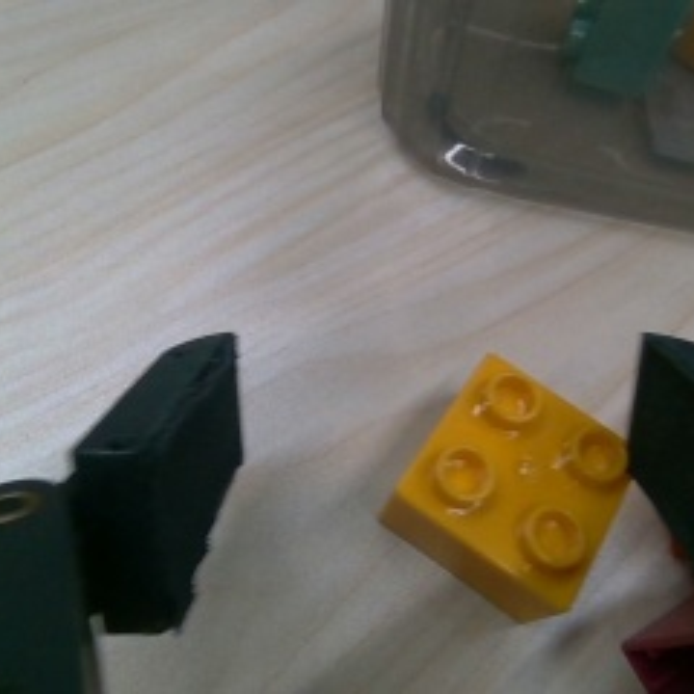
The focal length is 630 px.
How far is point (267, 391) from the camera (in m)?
0.123
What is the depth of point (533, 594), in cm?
9.4
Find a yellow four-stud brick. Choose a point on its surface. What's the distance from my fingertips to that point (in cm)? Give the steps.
Where the fingertips would meet: pixel (435, 389), depth ≈ 11.4 cm
Yellow four-stud brick: pixel (513, 501), depth ≈ 9.9 cm
Ahead = object depth - fingertip depth = 9.9 - 11.4 = -1.5 cm
Right of the fingertips ≈ 1.1 cm
Down from the fingertips ≈ 1.7 cm
Total distance = sqrt(ahead^2 + right^2 + down^2) = sqrt((-1.5)^2 + 1.1^2 + 1.7^2) = 2.5 cm
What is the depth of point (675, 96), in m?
0.179
